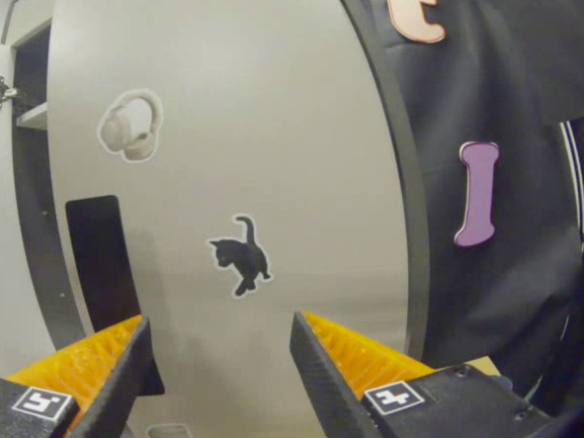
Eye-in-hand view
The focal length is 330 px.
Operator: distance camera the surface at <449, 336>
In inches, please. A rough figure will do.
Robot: 31
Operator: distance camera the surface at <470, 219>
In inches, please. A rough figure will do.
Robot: 29
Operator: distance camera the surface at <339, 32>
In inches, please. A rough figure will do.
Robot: 9
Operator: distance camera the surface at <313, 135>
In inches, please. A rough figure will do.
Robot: 9
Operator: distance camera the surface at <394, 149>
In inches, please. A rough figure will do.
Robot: 9
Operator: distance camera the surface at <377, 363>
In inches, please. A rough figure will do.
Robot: 4
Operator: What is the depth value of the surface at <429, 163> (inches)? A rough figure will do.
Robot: 29
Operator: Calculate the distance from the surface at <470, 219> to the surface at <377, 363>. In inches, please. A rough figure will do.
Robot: 30
